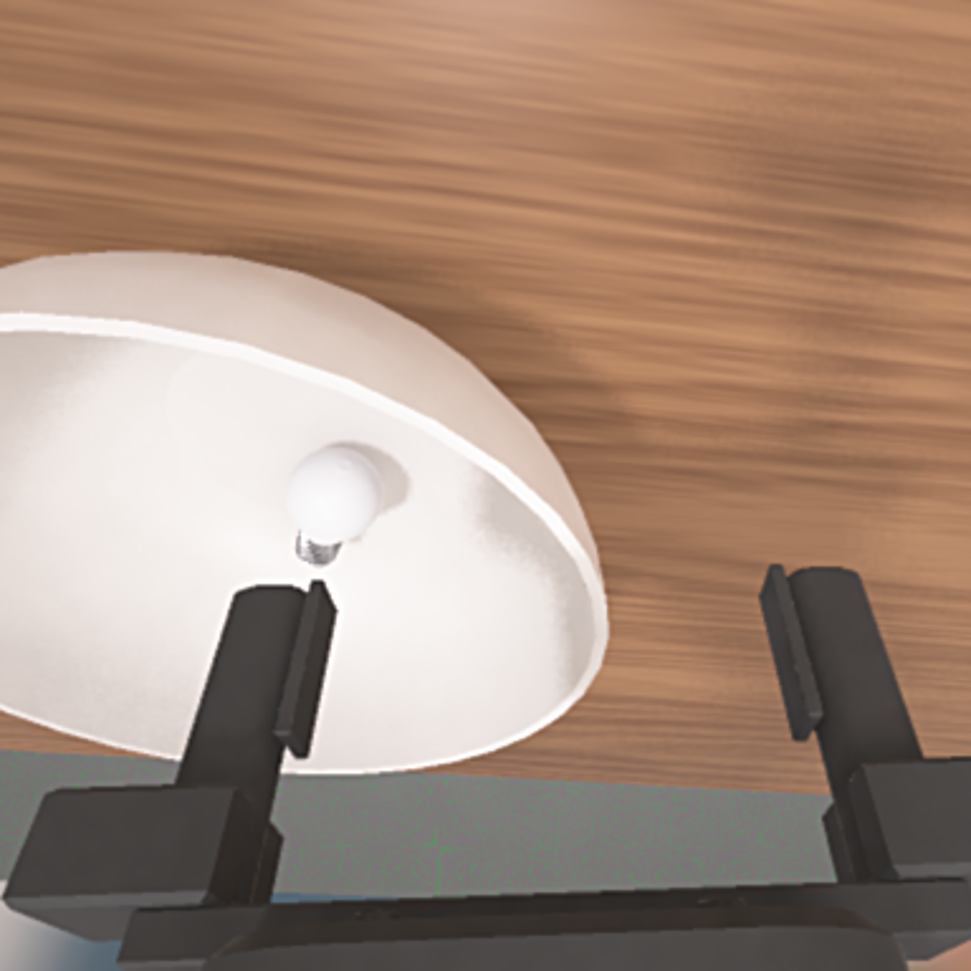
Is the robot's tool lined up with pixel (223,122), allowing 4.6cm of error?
No.
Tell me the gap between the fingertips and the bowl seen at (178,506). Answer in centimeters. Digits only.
16.9
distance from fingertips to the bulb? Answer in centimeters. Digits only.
10.3
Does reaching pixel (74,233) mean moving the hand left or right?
left
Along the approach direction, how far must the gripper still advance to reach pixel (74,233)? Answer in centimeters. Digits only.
9.7
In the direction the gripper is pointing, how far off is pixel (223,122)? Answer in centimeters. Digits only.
9.5
